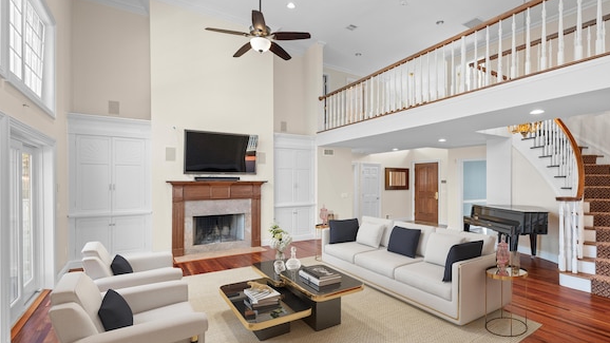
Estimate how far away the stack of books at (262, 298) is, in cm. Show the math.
Edge pixels: (244, 295), (280, 294)
True size ~ 34.2 cm
Size in the image = sqrt((280 - 244)**2 + (295 - 294)**2) = 36 px
Focal length ~ 310 px
Distance from the camera = focal length * true size / size in the image = 310 * 34.2 / 36 = 294.5 cm
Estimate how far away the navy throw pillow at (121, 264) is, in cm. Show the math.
Edge pixels: (109, 266), (132, 267)
True size ~ 22.1 cm
Size in the image = sqrt((132 - 109)**2 + (267 - 266)**2) = 23 px
Distance from the camera = focal length * true size / size in the image = 310 * 22.1 / 23 = 297.9 cm
